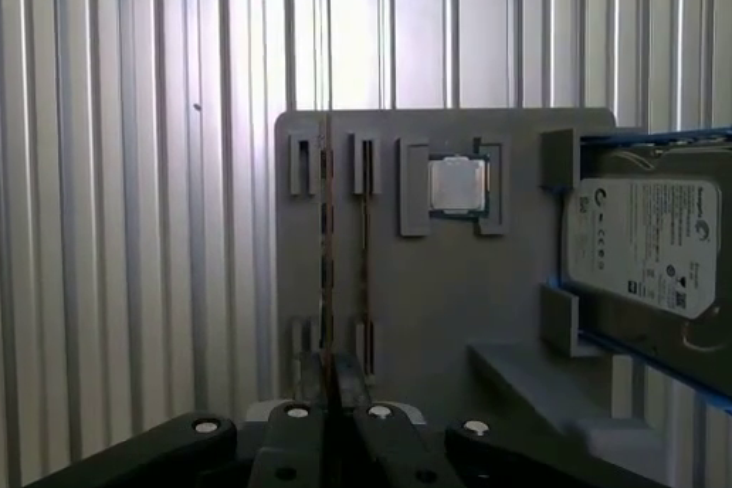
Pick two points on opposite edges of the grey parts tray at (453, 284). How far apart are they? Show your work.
Physical size ≈ 17.0 cm
Edge pixels: (278, 264), (558, 264)
Size in the image = 558 - 278 = 280 px
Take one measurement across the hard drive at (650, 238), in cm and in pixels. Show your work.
Physical size ≈ 10.4 cm
Edge pixels: (650, 138), (650, 361)
Size in the image = 361 - 138 = 223 px
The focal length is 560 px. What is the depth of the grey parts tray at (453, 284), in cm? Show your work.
Distance = focal length * physical size / size in the image = 560 * 17.0 / 280 = 34.0 cm
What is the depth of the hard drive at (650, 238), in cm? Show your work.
Distance = focal length * physical size / size in the image = 560 * 10.4 / 223 = 26.1 cm
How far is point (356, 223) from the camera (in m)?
0.337
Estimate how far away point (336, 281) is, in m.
0.337
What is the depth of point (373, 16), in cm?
33.8
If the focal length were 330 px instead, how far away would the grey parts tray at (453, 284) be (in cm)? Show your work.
Distance = focal length * physical size / size in the image = 330 * 17.0 / 280 = 20.0 cm
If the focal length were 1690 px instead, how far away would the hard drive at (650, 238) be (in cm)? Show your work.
Distance = focal length * physical size / size in the image = 1690 * 10.4 / 223 = 78.8 cm
